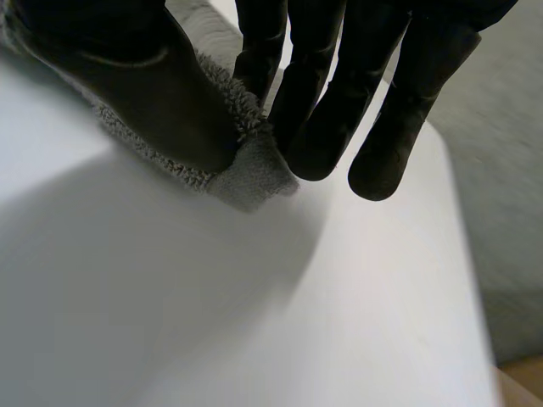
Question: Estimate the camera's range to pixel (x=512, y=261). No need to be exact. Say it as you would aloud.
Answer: Six hundred ninety-one millimetres

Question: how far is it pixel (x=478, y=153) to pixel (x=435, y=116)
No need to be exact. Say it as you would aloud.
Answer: One hundred six millimetres

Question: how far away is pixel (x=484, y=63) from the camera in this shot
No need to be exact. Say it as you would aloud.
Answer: Five hundred thirty-eight millimetres

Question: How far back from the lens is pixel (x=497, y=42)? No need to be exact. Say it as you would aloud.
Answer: Five hundred nineteen millimetres

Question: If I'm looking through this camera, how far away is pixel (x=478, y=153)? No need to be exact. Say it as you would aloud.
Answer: Six hundred ten millimetres

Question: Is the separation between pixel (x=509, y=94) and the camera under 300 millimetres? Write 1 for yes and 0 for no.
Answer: 0

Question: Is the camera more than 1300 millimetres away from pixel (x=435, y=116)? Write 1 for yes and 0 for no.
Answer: 0

